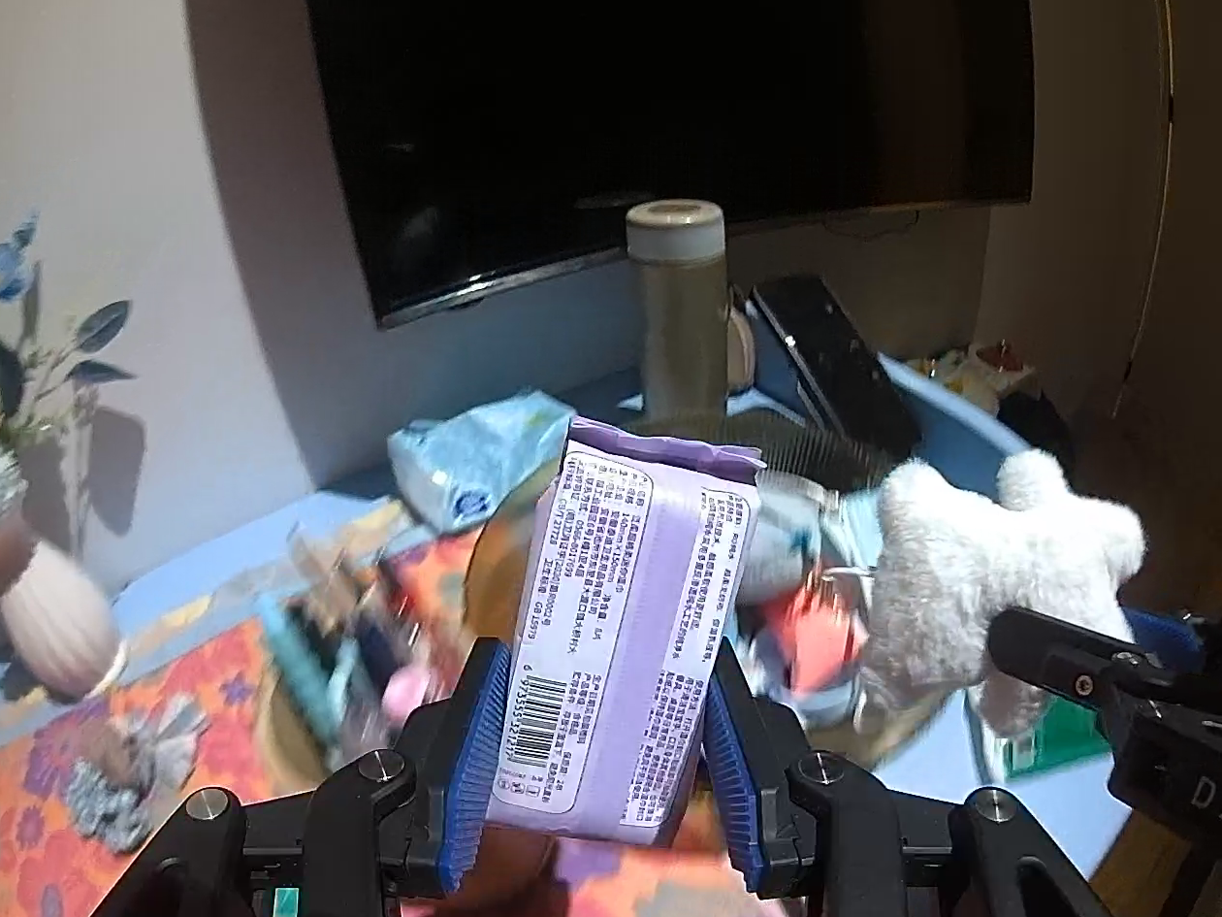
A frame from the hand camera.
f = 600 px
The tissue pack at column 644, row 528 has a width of 4cm.
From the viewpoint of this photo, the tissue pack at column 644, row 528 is 10cm away.
